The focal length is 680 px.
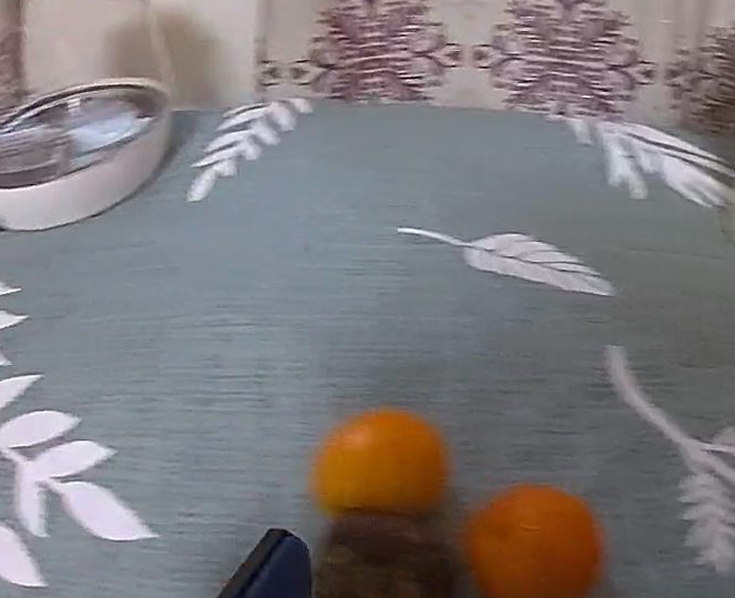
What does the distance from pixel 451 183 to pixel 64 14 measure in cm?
25.9

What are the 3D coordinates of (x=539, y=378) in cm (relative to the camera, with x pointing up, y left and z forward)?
(-3.1, -6.7, 26.0)

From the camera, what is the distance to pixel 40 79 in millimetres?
365

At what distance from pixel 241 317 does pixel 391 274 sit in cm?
7.4

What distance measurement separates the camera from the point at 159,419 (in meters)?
0.250

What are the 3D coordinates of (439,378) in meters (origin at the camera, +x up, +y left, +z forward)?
(-0.031, -0.028, 0.262)

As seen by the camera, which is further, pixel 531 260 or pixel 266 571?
pixel 531 260

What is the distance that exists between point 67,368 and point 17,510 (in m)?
0.073

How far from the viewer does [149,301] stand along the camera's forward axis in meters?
0.311

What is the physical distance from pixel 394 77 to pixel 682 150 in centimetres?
24.2

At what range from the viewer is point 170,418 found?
250mm

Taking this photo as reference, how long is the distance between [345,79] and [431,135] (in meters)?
0.122

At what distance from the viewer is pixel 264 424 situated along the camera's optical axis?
0.247m

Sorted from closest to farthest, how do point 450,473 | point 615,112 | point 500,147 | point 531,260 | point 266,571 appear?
point 266,571, point 450,473, point 531,260, point 500,147, point 615,112

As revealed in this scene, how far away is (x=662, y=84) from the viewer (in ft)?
1.635

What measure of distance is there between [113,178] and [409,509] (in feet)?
0.952

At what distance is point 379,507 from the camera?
192mm

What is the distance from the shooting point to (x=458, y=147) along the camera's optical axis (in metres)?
0.439

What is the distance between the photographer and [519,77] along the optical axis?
1.759 feet

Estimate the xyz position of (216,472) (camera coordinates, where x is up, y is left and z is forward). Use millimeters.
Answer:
(-58, 55, 230)

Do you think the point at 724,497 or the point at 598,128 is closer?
the point at 724,497

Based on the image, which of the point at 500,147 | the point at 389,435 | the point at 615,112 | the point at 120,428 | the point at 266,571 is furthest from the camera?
the point at 615,112

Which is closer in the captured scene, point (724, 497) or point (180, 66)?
point (724, 497)
